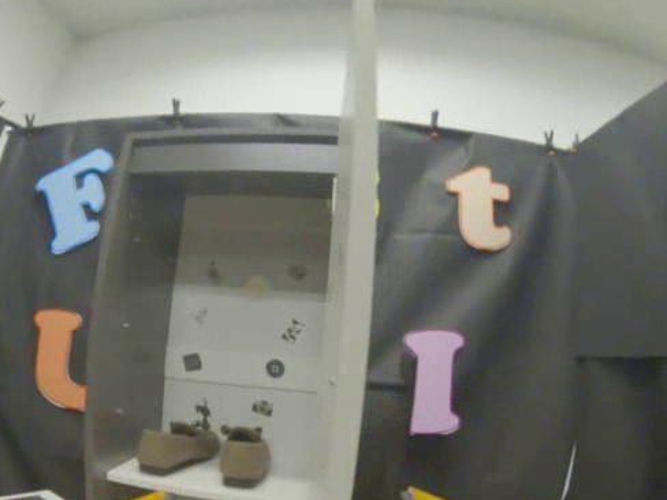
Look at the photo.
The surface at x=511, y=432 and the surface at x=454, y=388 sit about 21.9 cm from each other.
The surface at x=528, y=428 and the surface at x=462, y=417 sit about 19.5 cm from each other.
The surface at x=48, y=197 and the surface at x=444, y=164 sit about 120.5 cm from each other.
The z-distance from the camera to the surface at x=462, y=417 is 103.0 cm.
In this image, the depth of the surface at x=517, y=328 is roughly 109.6 cm.
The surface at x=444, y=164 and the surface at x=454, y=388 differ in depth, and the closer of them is the surface at x=454, y=388.
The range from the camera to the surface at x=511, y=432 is 100.2 cm.
